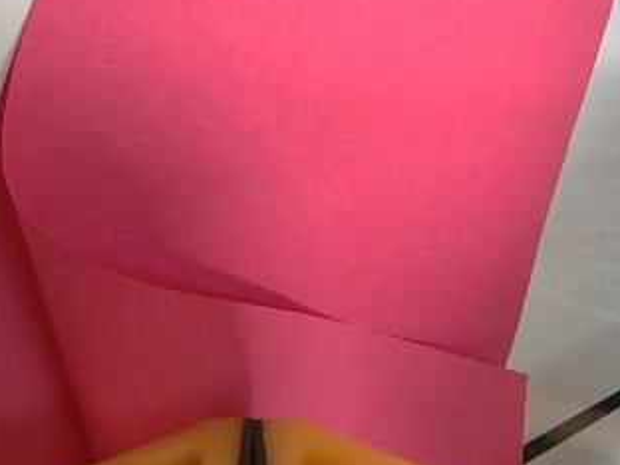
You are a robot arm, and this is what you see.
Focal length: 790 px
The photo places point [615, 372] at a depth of 6.7 inches.
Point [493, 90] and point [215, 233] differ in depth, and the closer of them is point [215, 233].
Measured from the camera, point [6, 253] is 2.9 inches away.
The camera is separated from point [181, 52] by 3.2 inches.
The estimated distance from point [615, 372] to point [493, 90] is 3.0 inches.
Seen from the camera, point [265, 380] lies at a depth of 3.8 inches.
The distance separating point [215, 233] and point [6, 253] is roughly 1.0 inches.
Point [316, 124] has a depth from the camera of 3.9 inches.
